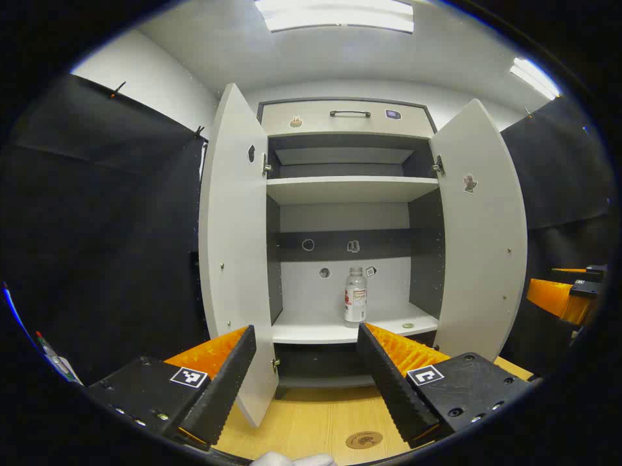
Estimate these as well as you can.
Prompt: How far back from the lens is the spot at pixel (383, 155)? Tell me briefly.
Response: Close to 60.8 cm.

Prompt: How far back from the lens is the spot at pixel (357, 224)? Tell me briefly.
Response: Close to 71.2 cm.

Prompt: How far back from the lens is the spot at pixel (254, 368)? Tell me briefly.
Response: Close to 31.3 cm.

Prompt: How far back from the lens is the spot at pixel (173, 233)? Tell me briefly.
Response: Close to 81.6 cm.

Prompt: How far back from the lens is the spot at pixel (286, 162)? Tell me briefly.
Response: Close to 68.1 cm.

